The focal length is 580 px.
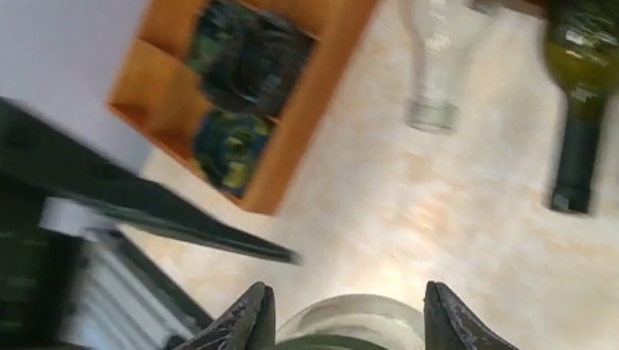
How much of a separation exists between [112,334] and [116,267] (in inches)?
3.11

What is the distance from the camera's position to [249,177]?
0.548 metres

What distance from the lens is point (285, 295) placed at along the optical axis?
565 mm

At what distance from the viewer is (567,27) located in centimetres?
34.9

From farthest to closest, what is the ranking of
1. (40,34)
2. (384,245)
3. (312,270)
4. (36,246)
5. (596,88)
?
1. (40,34)
2. (312,270)
3. (384,245)
4. (596,88)
5. (36,246)

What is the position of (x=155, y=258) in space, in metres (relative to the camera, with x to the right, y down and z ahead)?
(-0.176, 0.098, 0.686)

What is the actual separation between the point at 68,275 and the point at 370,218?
322 mm

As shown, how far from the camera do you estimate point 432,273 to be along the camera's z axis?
18.87 inches

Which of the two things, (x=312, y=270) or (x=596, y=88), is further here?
(x=312, y=270)

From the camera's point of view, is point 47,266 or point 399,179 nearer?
point 47,266

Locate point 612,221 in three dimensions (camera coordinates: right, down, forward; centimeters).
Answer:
(22.2, 3.3, 40.1)

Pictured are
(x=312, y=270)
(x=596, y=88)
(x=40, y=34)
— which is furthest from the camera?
(x=40, y=34)

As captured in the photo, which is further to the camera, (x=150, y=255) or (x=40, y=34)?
(x=150, y=255)

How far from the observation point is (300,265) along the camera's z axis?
561 mm

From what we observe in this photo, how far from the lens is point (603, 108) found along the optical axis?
0.341 metres

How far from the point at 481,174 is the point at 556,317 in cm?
12.8

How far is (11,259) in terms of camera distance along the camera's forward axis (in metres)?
0.205

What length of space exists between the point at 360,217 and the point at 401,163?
0.063 metres

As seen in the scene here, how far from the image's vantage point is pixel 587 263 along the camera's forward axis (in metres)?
0.407

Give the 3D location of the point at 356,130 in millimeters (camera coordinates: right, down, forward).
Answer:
(45, -42, 548)

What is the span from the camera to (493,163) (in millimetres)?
463

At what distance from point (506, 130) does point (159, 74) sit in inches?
15.75

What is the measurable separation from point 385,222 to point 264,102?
0.501 feet
